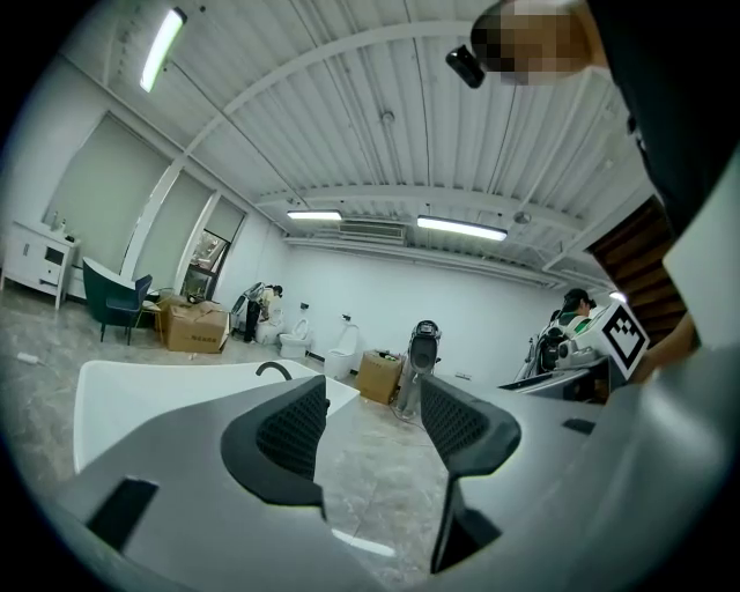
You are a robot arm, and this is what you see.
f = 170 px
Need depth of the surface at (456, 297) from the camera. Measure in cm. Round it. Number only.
319
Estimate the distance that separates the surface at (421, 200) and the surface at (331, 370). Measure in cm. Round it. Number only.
286
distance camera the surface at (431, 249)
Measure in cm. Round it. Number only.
357
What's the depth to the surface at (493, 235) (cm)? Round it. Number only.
192
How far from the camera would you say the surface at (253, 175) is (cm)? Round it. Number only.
238
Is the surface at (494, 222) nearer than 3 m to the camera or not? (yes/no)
Yes
